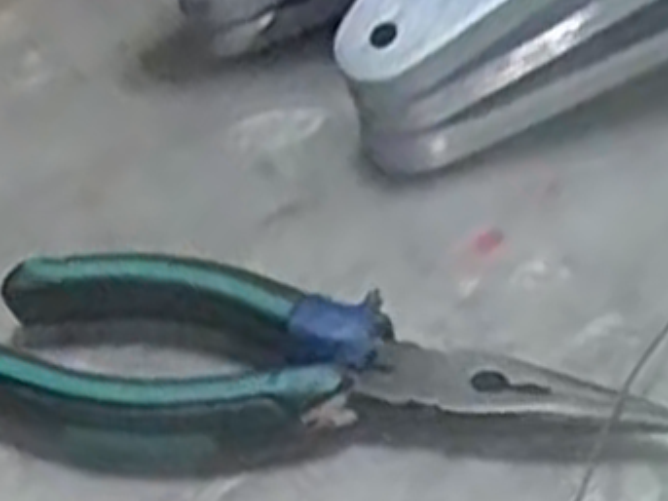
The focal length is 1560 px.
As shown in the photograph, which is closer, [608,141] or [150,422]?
[150,422]

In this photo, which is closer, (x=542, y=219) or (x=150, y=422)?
(x=150, y=422)

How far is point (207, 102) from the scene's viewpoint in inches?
18.32

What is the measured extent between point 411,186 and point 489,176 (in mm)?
21

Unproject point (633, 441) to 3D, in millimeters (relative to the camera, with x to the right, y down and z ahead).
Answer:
(66, 42, 338)

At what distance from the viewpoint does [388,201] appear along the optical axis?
422 millimetres

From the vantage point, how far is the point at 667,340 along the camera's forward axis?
14.47 inches

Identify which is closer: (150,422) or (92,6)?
(150,422)

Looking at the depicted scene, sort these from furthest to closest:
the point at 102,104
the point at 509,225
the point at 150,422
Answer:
the point at 102,104 → the point at 509,225 → the point at 150,422

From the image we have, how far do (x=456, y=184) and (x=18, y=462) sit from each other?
0.138 meters

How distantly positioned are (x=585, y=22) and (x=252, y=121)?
100 mm

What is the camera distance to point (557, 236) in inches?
15.79

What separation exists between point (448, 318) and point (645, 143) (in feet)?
0.289

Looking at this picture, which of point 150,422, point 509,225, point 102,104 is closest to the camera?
point 150,422

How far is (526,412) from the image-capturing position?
1.134 feet

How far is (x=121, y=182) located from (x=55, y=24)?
0.090m

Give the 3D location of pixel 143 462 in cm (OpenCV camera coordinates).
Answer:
(-4.2, 4.7, 35.2)

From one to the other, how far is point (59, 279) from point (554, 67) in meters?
0.141

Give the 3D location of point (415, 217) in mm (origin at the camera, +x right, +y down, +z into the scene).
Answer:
(22, -9, 419)

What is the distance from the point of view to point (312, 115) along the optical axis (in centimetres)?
45.1

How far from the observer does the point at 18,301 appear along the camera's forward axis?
392 mm

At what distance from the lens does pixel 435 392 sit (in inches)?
13.74

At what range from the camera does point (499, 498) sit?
33.8 cm
